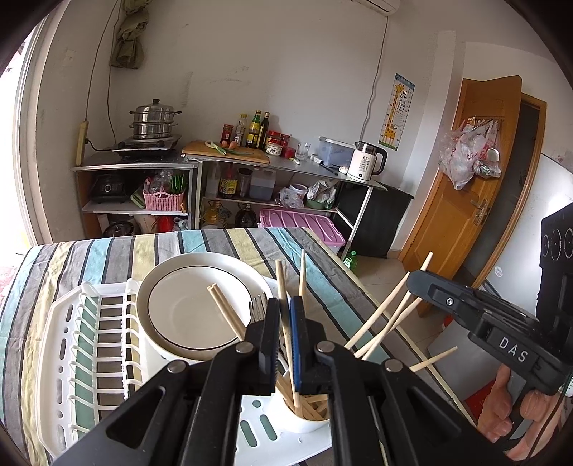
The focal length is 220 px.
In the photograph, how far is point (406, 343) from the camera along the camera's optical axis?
0.316 meters

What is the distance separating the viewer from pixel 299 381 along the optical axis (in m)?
0.065

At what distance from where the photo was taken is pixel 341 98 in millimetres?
1284

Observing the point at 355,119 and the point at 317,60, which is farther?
the point at 355,119

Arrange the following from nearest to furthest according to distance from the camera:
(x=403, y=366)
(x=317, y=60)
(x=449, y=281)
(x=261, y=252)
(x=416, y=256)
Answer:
(x=403, y=366) → (x=449, y=281) → (x=261, y=252) → (x=317, y=60) → (x=416, y=256)

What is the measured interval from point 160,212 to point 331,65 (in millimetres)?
1465

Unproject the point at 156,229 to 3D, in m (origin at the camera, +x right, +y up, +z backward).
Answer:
(-0.829, 0.114, -1.271)

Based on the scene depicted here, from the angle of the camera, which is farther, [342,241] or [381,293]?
[381,293]

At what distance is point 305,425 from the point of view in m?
0.150

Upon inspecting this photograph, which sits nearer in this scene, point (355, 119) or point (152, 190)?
point (152, 190)

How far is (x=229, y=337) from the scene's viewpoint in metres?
0.202

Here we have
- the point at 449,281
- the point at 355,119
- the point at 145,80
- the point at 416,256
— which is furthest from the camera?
the point at 416,256

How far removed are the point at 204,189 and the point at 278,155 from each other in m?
0.514

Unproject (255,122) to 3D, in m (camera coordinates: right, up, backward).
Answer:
(-0.172, 0.785, -1.237)

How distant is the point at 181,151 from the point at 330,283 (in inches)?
43.12

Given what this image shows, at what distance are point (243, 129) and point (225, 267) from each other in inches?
50.08

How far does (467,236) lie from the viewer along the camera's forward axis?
3.516 feet

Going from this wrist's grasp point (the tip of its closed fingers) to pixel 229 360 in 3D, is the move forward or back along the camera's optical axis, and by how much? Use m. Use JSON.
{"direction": "back", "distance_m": 0.060}

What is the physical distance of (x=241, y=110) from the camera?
120.9 cm

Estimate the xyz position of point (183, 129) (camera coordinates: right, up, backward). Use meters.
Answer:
(-0.643, 0.754, -1.171)

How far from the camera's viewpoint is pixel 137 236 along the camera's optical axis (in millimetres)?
388

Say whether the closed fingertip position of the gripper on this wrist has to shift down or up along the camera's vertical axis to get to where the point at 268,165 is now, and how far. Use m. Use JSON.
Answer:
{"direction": "up", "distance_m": 0.429}

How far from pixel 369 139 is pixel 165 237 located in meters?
1.680

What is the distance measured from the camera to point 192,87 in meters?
1.038

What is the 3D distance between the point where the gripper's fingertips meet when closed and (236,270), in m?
0.153

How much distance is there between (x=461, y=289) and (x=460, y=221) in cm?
157.0

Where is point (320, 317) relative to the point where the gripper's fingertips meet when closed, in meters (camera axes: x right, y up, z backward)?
(0.061, -0.078, -0.209)
